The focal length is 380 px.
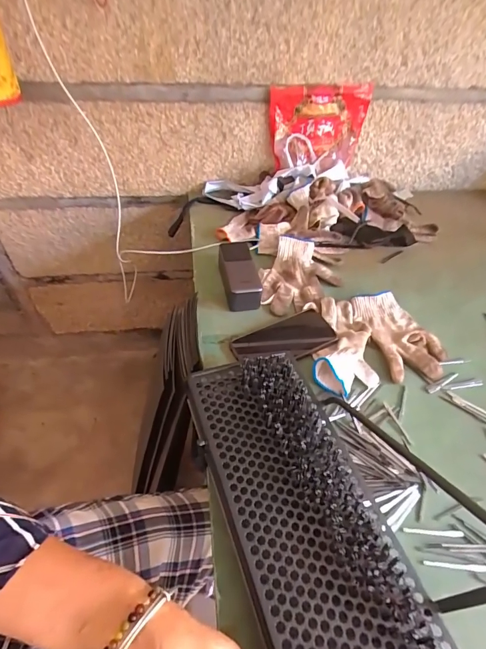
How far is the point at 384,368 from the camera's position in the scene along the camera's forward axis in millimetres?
578

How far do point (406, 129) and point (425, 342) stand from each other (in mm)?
524

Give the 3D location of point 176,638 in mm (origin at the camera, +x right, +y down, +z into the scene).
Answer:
(-44, 208, 250)

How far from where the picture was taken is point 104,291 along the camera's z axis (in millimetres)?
1125

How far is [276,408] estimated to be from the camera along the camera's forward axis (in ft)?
1.425

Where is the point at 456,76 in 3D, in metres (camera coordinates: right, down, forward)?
(0.439, -0.511, 0.775)

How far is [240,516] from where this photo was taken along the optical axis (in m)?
0.365

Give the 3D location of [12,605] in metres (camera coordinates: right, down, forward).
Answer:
(-0.163, 0.199, 0.266)

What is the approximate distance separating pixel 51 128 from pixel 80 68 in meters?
0.131

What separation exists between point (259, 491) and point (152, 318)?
3.028 feet

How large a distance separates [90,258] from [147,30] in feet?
1.782

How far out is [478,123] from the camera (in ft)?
2.800

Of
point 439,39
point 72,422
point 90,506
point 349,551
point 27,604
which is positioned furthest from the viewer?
point 72,422

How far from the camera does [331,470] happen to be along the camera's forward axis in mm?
389

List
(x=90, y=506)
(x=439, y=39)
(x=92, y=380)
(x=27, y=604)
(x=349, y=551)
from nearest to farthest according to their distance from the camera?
(x=27, y=604)
(x=349, y=551)
(x=90, y=506)
(x=439, y=39)
(x=92, y=380)

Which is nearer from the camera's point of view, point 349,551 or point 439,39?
point 349,551

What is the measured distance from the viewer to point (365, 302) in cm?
65.6

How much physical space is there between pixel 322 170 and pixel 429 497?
683mm

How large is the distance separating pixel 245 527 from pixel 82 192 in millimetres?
817

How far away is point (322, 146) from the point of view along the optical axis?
0.814 metres

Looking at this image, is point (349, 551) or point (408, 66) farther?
point (408, 66)

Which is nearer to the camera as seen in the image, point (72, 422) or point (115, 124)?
point (115, 124)

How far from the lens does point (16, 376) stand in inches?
48.37
